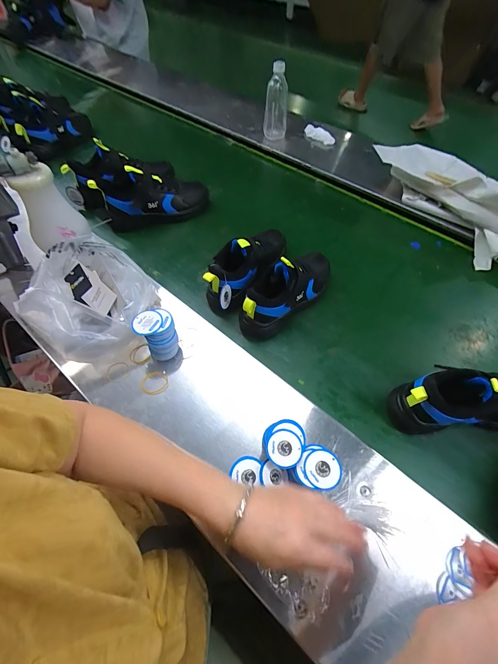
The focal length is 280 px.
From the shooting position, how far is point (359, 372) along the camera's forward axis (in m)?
0.524

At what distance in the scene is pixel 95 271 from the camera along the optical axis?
0.515m

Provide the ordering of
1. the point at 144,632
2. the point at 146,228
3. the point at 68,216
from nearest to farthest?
1. the point at 144,632
2. the point at 68,216
3. the point at 146,228

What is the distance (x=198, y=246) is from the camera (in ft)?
2.277

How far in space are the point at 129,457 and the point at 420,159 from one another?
0.873 metres

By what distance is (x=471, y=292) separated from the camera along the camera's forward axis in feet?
2.002

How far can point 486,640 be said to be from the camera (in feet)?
0.641

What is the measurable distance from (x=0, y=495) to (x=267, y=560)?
0.771 feet

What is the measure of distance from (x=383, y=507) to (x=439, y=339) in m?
0.329

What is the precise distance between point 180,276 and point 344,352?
15.47 inches

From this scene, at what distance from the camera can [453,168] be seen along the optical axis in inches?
27.00

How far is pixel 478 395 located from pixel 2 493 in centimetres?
54.1

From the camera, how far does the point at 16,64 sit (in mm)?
1364

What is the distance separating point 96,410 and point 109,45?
68.69 inches

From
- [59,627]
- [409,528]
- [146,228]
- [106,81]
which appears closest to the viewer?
[59,627]

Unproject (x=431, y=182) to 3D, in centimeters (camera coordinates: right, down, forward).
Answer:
(42.1, -34.5, 65.8)

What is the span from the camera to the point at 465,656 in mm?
195

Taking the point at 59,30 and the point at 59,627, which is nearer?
the point at 59,627

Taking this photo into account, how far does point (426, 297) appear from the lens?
0.600 m

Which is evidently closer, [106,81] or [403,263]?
[403,263]

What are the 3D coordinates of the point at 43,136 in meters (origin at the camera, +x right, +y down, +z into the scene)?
(-0.568, -0.540, 0.786)

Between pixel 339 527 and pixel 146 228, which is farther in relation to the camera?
pixel 146 228

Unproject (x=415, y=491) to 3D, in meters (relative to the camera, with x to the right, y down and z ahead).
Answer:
(0.233, 0.222, 0.397)
